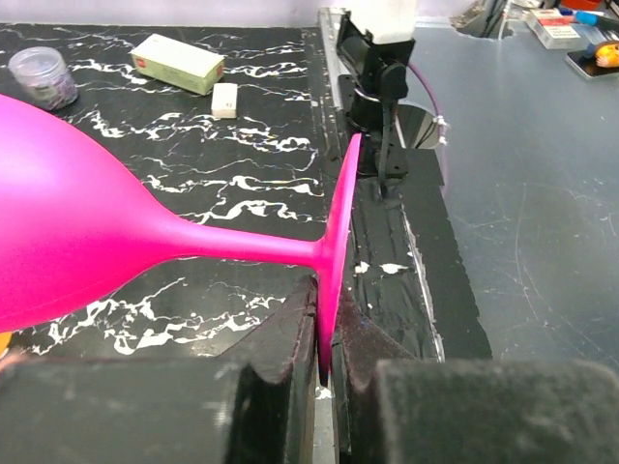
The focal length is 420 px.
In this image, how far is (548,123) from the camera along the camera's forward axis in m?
0.617

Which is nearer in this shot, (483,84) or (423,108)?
(423,108)

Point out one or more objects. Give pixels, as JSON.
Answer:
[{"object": "pink wine glass", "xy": [43, 233]}]

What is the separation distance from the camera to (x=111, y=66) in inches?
24.47

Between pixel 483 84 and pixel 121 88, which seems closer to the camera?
pixel 121 88

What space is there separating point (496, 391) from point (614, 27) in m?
1.030

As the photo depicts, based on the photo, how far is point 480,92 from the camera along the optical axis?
2.119 feet

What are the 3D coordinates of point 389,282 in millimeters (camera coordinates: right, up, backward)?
(87, -55, -451)

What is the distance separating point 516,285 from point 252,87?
0.444 m

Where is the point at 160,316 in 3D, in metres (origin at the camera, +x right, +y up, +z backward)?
(-0.145, -0.083, -0.413)

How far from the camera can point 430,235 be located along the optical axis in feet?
1.588

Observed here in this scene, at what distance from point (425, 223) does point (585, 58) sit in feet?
1.659

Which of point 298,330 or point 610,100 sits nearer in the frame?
point 298,330

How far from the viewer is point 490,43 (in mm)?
727

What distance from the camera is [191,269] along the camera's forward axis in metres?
0.444

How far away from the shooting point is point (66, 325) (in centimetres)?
40.3

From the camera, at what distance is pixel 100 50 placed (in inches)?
25.25

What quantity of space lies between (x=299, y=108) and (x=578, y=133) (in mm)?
422
